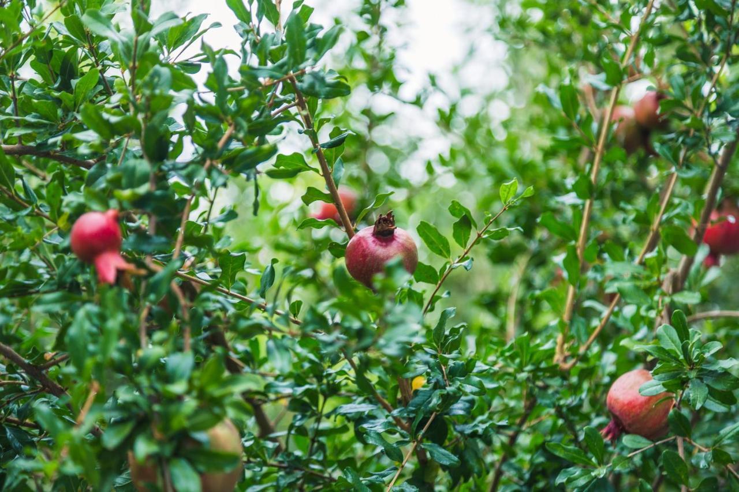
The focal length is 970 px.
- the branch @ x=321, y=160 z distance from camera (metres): 1.11
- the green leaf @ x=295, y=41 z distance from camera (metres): 0.98
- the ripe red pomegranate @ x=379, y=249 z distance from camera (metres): 1.09
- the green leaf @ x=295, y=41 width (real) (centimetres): 2
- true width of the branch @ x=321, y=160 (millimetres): 7
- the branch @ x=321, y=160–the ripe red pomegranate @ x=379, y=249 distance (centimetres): 12
